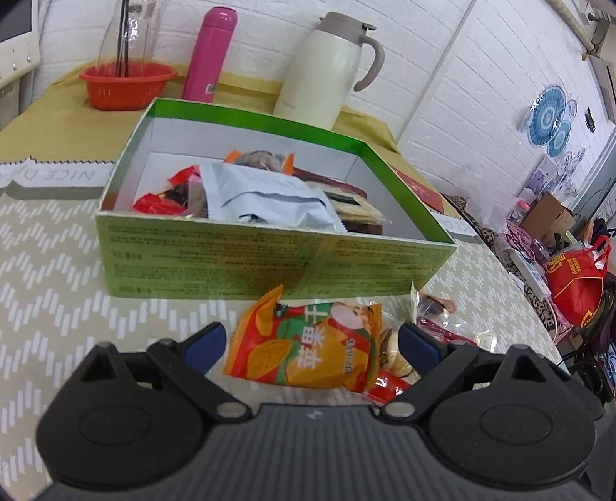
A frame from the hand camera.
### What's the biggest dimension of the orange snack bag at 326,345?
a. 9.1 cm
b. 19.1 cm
a

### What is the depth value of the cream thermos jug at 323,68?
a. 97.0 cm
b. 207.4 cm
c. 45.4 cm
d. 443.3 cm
c

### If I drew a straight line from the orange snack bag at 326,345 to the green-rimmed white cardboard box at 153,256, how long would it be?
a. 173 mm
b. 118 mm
b

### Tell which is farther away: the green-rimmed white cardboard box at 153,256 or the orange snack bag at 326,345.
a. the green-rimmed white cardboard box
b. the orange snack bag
b

